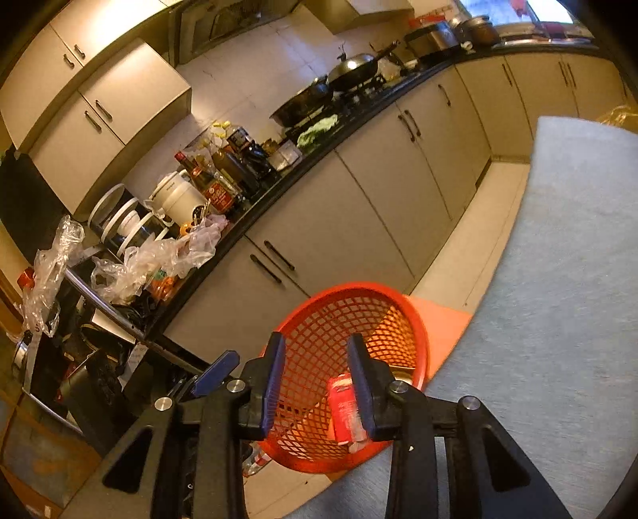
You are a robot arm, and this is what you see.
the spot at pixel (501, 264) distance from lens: 6.7in
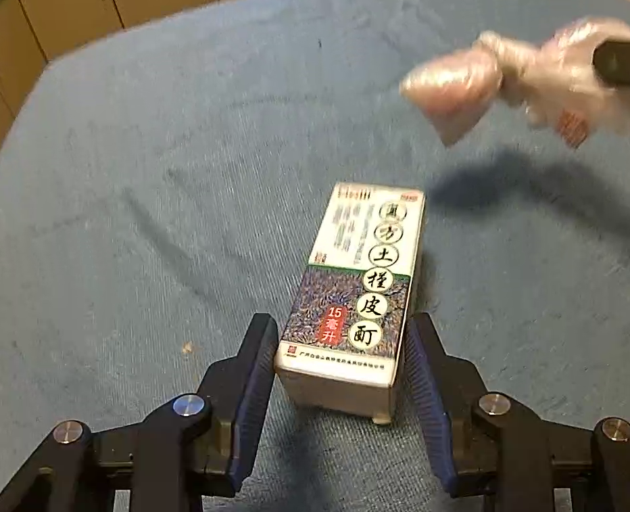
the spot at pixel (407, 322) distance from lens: 4.5in
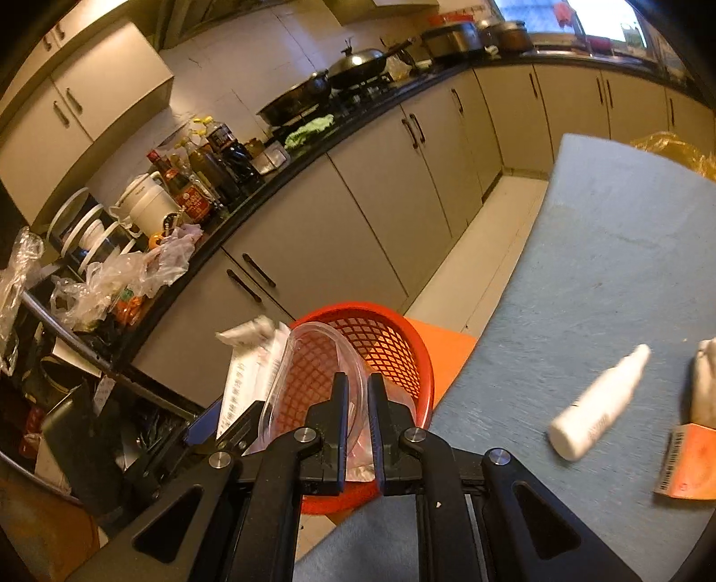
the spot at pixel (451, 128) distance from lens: 38.1in
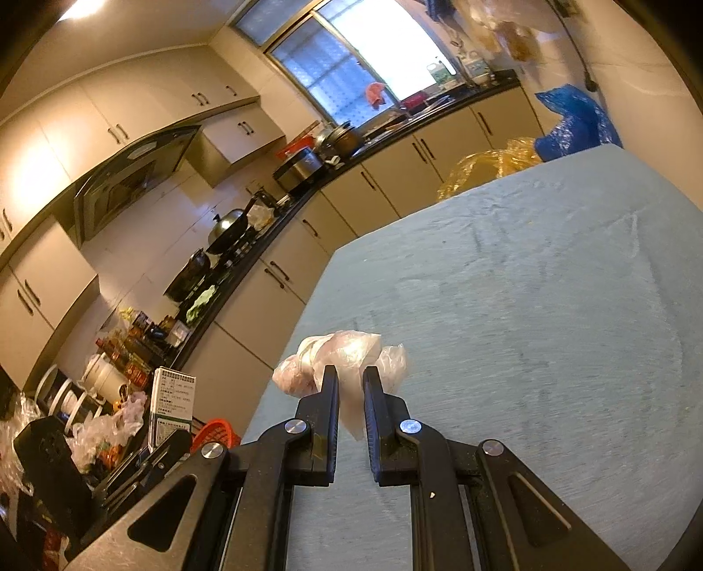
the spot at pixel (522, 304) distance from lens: 9.0in
